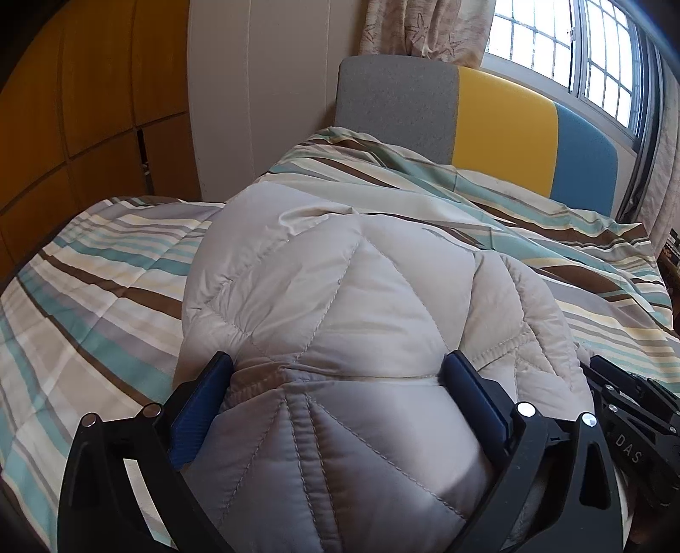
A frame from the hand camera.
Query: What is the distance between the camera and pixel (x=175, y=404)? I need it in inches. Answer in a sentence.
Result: Its depth is about 2.7 inches.
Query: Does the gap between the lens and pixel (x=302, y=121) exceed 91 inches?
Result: nope
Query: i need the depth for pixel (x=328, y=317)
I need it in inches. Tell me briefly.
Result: Looks like 4.0 inches.
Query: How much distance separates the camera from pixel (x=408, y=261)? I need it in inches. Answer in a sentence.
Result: It's roughly 4.8 inches from the lens.
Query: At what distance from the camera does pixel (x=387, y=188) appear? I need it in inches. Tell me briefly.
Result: 16.8 inches, roughly.
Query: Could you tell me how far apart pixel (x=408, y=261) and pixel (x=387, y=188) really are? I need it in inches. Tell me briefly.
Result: Around 13.5 inches, point to point.
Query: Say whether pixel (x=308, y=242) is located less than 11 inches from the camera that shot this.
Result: yep
